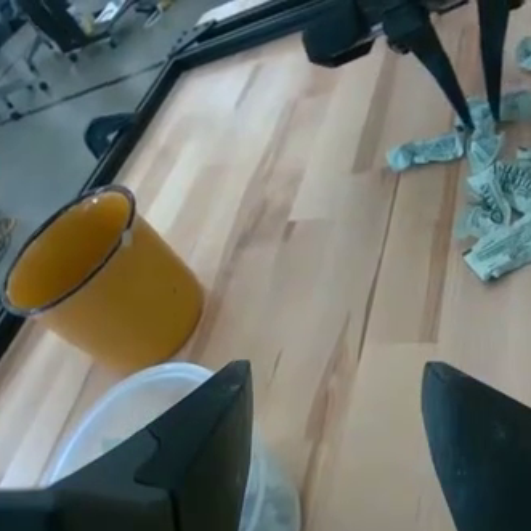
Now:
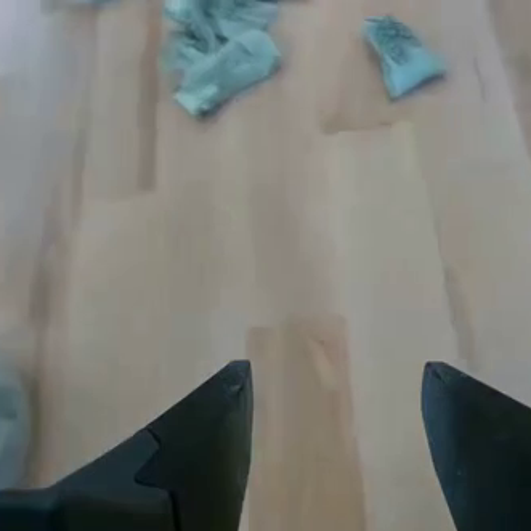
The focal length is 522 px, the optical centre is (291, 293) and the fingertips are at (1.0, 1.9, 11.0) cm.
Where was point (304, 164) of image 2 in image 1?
out of view
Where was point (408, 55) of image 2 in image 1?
out of view
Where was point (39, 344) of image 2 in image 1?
[312, 456]
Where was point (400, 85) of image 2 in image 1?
out of view
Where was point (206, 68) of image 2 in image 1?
[499, 237]
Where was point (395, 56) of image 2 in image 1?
out of view
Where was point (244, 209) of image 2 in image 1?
[526, 378]
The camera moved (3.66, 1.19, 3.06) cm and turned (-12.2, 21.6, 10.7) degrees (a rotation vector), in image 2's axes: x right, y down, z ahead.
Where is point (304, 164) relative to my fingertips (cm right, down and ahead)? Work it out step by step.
Match in image 1: out of view, so can't triangulate
Depth ≈ 24.9 cm
Right of the camera = (x - centre x) * depth / focal length = (304 - 291) * 24.9 / 522 = 0.6 cm
Down from the camera = (y - centre y) * depth / focal length = (164 - 293) * 24.9 / 522 = -6.2 cm
From the fingertips = (right, down, depth) - fingertips = (0.6, -6.2, 24.9) - (1.0, 1.9, 11.0) = (-0.4, -8.1, 13.9) cm
Between the fingers? no
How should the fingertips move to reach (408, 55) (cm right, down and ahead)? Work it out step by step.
Match in image 1: out of view, so can't triangulate
Depth ≈ 24.7 cm
Right of the camera ≈ 5.6 cm
Down from the camera ≈ -11.4 cm
From the fingertips = (right, down, depth) - fingertips = (5.6, -11.4, 24.7) - (1.0, 1.9, 11.0) = (4.6, -13.3, 13.7) cm
Between the fingers? no
